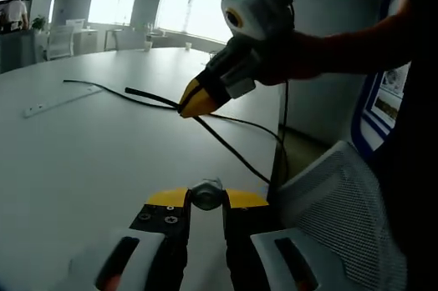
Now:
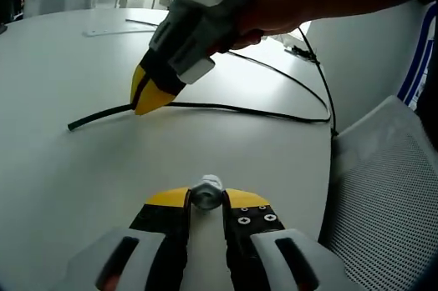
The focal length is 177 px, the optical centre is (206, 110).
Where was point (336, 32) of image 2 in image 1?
hidden
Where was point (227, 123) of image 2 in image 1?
hidden
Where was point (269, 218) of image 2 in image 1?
on the gripper
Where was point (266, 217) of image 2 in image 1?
on the gripper
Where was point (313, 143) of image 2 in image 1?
hidden
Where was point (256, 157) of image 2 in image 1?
hidden
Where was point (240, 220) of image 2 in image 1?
on the gripper
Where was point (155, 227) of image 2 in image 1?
on the gripper
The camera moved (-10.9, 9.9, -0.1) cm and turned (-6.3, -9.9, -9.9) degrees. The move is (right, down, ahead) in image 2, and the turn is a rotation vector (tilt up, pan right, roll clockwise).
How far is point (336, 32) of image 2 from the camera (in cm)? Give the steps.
In image 1: hidden, so can't triangulate
Depth by eye ~ 166.6 cm
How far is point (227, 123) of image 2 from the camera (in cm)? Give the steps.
In image 1: hidden, so can't triangulate
Depth by eye ~ 23.0 cm
